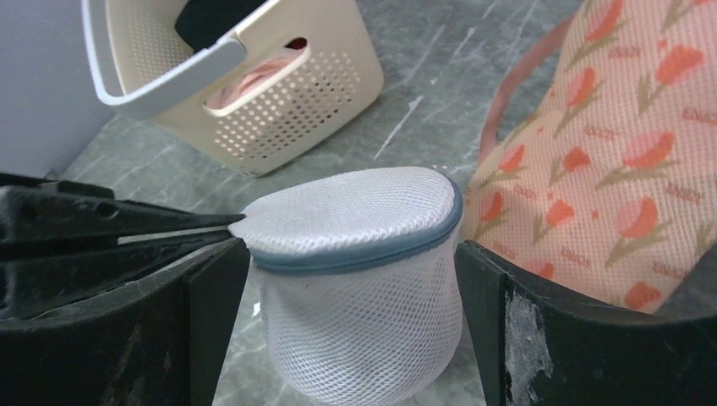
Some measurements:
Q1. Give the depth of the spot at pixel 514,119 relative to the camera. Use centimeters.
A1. 39.9 cm

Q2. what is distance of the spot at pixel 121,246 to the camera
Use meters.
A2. 0.183 m

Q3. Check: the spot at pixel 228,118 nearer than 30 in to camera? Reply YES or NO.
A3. YES

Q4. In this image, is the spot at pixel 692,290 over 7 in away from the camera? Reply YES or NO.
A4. YES

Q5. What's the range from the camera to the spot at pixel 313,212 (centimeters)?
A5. 22.2 cm

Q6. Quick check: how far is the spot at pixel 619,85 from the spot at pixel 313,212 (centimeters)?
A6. 22.1 cm

